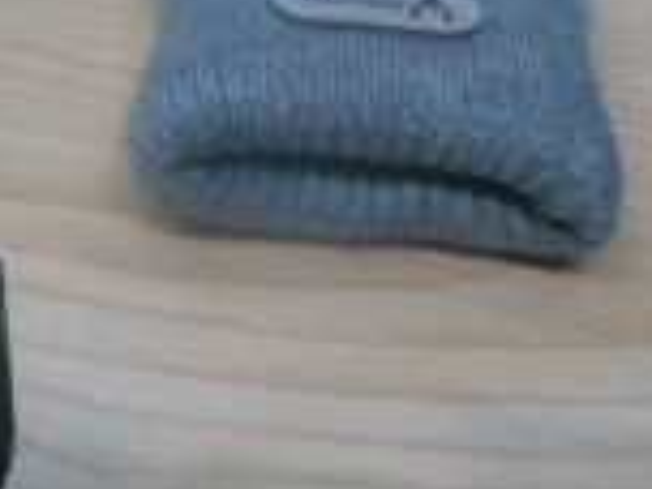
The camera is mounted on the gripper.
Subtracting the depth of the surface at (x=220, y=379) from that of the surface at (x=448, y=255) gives 2.7 cm.
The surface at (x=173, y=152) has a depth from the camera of 15.7 cm.
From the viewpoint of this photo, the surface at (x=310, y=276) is 16.8 cm away.
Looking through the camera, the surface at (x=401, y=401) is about 15.1 cm away.
